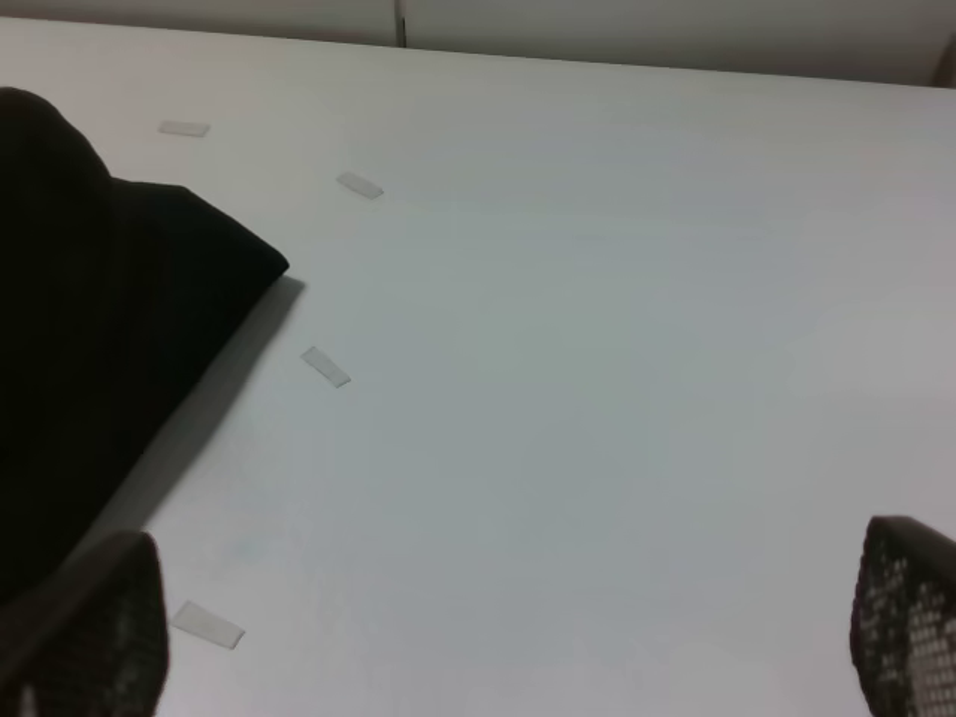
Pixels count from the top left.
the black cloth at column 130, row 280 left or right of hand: Left
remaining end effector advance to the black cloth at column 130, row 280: 302 millimeters
